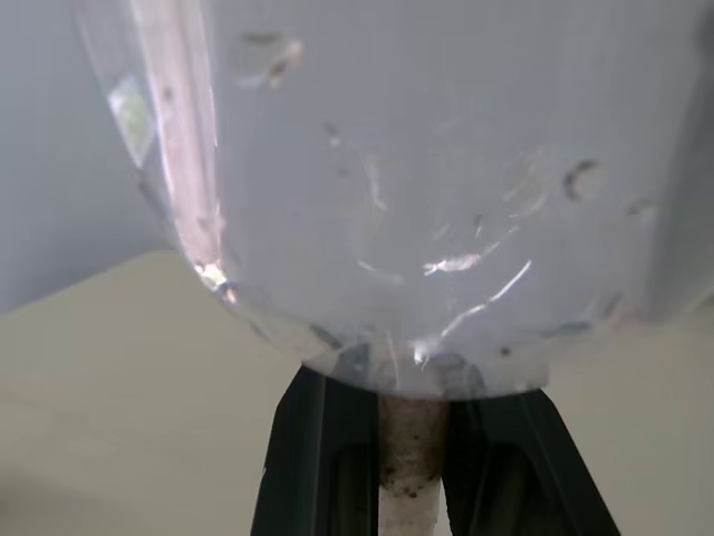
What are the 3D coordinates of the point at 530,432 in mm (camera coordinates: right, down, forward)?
(24, 23, 61)

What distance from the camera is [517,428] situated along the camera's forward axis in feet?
0.200

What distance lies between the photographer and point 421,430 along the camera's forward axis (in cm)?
6.7

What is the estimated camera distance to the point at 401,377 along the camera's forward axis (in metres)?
0.065

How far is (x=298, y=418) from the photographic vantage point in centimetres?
6.1

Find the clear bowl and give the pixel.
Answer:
[424,168]

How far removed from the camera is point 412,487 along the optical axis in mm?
71

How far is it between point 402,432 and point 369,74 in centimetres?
5.6

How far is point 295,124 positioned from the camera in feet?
0.229

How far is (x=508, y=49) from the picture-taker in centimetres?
7.4

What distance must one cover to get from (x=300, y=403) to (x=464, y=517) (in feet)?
0.098

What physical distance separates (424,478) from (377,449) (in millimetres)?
13

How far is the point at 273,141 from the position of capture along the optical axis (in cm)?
7.0

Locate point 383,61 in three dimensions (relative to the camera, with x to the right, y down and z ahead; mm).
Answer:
(5, -32, 68)

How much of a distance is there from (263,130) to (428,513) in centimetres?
7.0
